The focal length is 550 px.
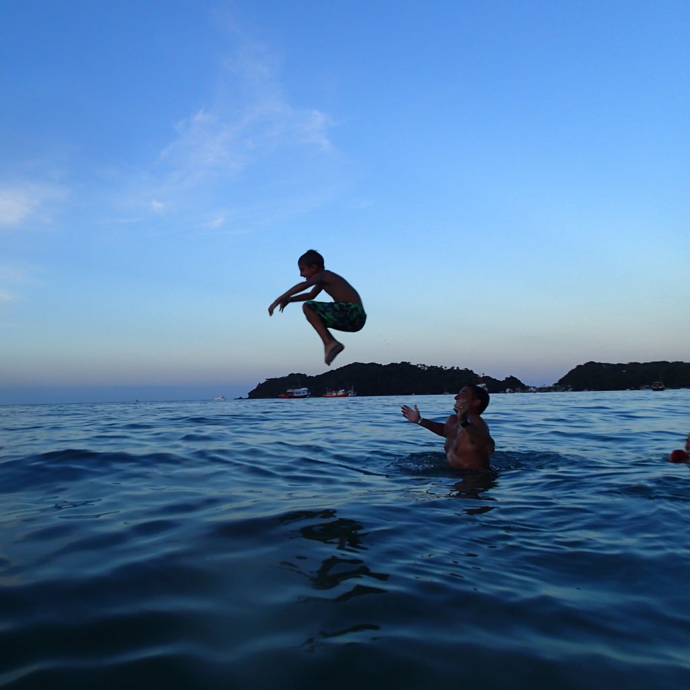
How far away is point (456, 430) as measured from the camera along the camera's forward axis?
32.3 feet

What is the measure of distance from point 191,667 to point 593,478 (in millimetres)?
7226

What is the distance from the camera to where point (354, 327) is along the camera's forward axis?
7.14m

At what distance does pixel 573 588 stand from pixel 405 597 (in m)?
1.29

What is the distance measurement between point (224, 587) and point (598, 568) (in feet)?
9.76

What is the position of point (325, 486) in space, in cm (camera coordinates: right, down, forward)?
(-26, 193, 754)

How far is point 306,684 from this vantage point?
2709 millimetres

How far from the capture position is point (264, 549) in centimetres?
470

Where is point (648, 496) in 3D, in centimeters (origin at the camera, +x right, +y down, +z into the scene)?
(387, 194, 708)

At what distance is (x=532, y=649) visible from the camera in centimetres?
312

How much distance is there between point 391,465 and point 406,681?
7.02 metres

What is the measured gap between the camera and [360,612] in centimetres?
350

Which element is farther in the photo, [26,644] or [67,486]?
[67,486]

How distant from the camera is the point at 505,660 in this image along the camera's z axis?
9.85ft

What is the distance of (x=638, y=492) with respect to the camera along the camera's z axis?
733 centimetres

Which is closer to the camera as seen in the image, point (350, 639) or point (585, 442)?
point (350, 639)

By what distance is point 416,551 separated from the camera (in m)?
4.82

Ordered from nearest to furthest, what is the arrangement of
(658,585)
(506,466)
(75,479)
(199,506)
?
(658,585)
(199,506)
(75,479)
(506,466)

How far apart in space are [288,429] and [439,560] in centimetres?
1171

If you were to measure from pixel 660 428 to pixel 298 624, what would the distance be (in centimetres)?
1545

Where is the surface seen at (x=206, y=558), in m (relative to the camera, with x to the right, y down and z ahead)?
(-1.11, 1.71, 4.46)

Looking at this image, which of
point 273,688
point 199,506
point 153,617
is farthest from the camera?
point 199,506
